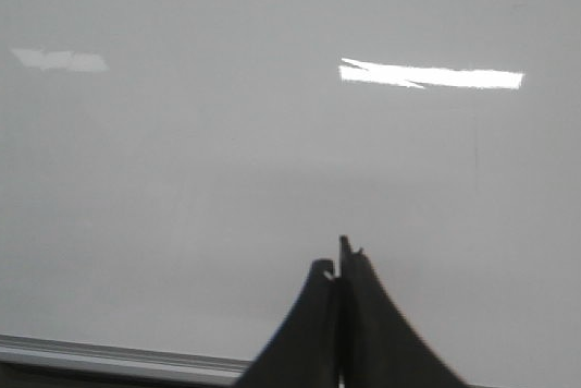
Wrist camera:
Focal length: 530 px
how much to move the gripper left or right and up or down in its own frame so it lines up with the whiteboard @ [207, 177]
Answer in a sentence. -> Go 8.9 centimeters to the left and 7.1 centimeters down.
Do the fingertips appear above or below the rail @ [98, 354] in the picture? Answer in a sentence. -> The fingertips appear above the rail @ [98, 354] in the picture.
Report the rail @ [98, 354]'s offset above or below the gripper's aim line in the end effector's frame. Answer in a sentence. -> The up/down offset of the rail @ [98, 354] from the tool axis, in the gripper's own frame, is 19.4 centimeters down.
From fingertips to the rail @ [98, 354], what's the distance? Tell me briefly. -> Estimated at 32.9 centimeters.
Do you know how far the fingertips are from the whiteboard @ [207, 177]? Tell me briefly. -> Around 25.9 centimeters, I'd say.
